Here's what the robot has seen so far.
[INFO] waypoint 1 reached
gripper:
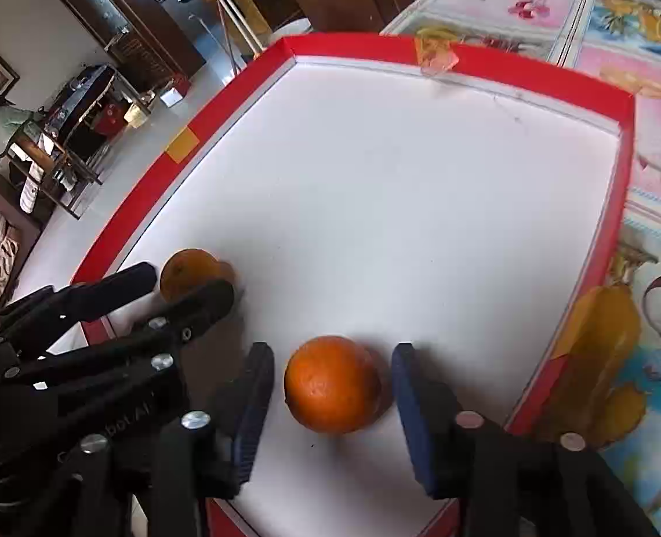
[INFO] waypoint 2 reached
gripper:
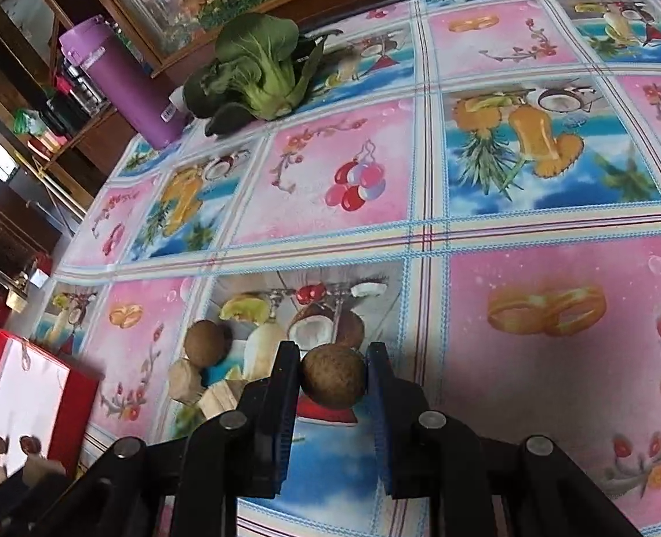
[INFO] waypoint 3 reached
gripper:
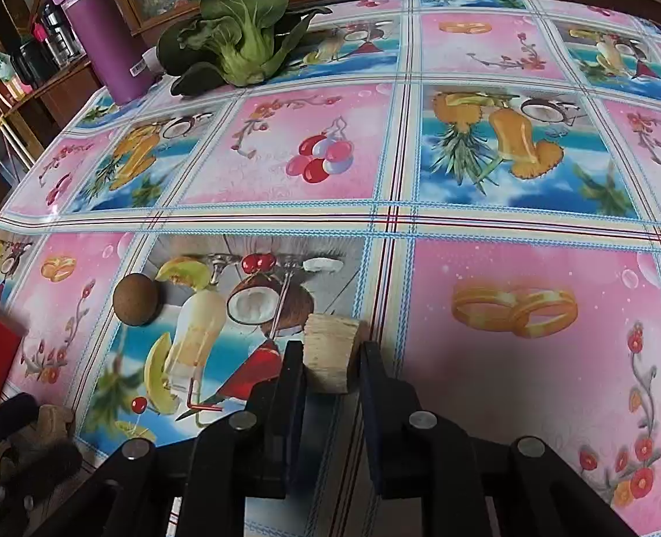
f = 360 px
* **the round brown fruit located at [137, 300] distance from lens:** 15.0 cm
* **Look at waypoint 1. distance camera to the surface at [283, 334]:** 15.4 cm
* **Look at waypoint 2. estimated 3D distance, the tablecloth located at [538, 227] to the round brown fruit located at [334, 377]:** 11.8 cm
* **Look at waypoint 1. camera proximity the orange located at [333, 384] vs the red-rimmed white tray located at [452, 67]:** the orange
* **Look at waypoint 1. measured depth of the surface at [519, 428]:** 8.6 cm
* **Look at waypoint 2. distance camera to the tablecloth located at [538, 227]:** 14.9 cm
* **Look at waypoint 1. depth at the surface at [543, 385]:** 8.9 cm
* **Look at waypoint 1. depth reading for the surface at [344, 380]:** 10.4 cm
